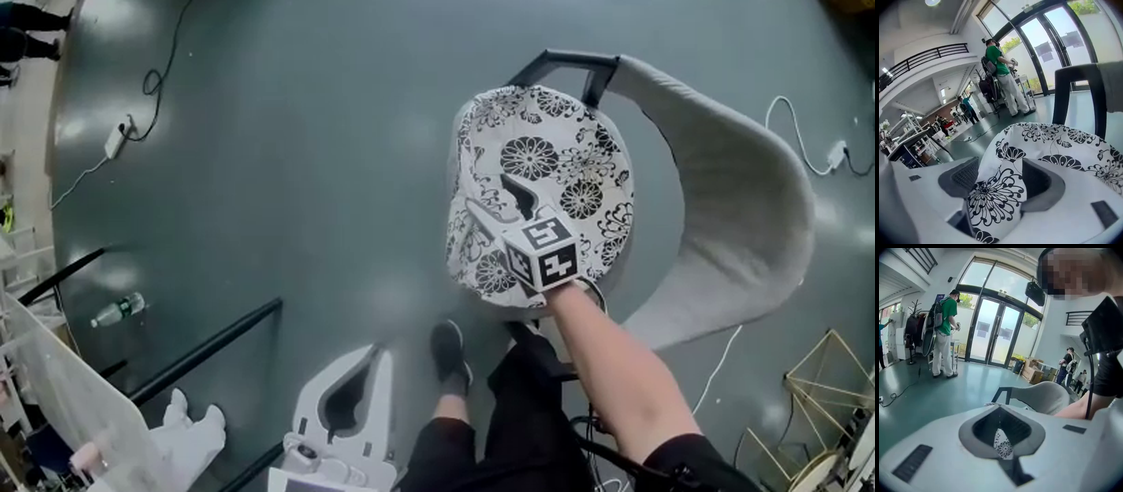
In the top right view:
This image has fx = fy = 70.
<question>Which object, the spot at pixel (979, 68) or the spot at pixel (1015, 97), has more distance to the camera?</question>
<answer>the spot at pixel (979, 68)</answer>
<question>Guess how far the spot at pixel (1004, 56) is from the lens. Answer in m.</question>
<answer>2.05 m</answer>
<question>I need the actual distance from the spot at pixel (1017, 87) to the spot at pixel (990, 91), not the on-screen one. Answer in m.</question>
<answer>1.32 m</answer>
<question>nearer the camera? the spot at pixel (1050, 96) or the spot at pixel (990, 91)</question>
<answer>the spot at pixel (1050, 96)</answer>
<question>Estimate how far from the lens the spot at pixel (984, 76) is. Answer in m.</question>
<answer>2.72 m</answer>
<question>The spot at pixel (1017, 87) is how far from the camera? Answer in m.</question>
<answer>1.23 m</answer>
